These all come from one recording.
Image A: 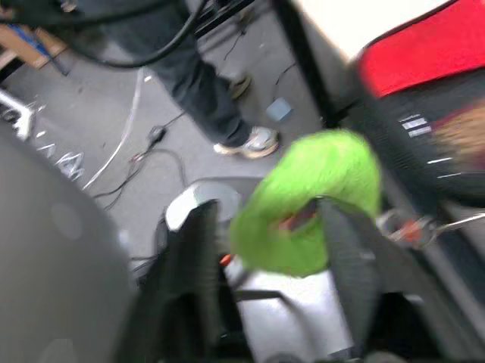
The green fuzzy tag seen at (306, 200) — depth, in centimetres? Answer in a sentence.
Looking through the camera, the green fuzzy tag seen at (306, 200) is about 10.3cm away.
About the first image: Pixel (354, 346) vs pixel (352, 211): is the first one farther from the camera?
no
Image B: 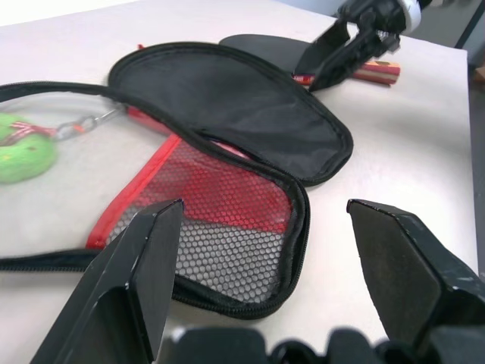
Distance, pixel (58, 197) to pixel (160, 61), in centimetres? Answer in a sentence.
distance from pixel (58, 197) to pixel (160, 61) is roughly 22.9cm
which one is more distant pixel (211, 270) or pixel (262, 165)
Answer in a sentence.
Of pixel (211, 270) and pixel (262, 165), the one farther from the camera is pixel (262, 165).
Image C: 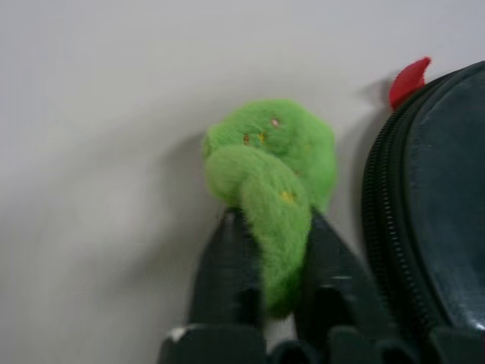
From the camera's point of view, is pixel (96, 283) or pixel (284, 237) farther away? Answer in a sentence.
In this photo, of pixel (284, 237) and pixel (96, 283), the more distant one is pixel (96, 283).
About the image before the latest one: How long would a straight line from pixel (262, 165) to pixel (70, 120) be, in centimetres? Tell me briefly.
Straight-line distance, pixel (262, 165) to pixel (70, 120): 17.5cm.
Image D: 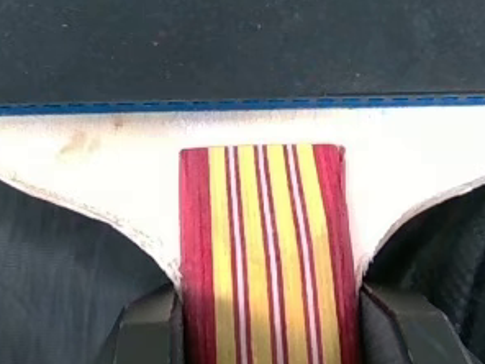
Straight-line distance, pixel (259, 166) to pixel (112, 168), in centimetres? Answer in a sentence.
The direct distance between pixel (259, 166) and pixel (112, 168) works out to 2.3cm.
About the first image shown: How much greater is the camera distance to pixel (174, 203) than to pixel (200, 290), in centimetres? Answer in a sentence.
The depth of pixel (174, 203) minus the depth of pixel (200, 290) comes out to 30.4cm.
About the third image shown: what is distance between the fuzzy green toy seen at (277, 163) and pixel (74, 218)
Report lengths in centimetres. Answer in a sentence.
Pixel (74, 218) lies at a distance from the fuzzy green toy seen at (277, 163) of about 7.3cm.
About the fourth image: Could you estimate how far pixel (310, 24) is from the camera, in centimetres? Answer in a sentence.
The distance from the camera to pixel (310, 24) is 11.1cm.
